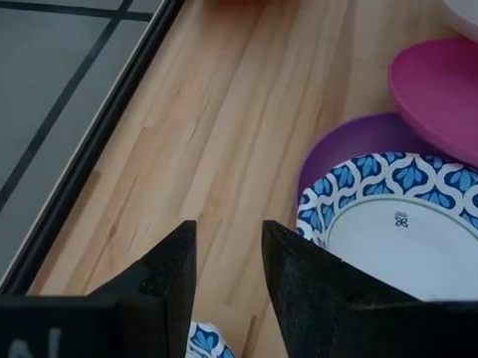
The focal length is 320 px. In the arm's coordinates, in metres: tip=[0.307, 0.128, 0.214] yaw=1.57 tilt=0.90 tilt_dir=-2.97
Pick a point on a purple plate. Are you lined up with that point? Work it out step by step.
Purple plate: at (376, 133)
Going straight down, the gripper lands at: (268, 322)
Error right in the picture ≈ 0.129 m
Error up in the picture ≈ 0.174 m
Picture right, in the arm's axes = (cos(yaw), sin(yaw)) = (cos(1.57), sin(1.57)) = (0.001, 1.000)
Picture up, in the arm's axes = (-sin(yaw), cos(yaw)) = (-1.000, 0.001)
Move = error right × picture right + error up × picture up = 0.129 × (0.001, 1.000) + 0.174 × (-1.000, 0.001) = (-0.174, 0.129) m
New position = tip + move = (0.307, 0.128) + (-0.174, 0.129) = (0.133, 0.257) m
Distance to move = √((-0.174)² + 0.129²) = 0.217 m
Lined up (within 0.02 m)? 0.217 ≥ 0.02, so no
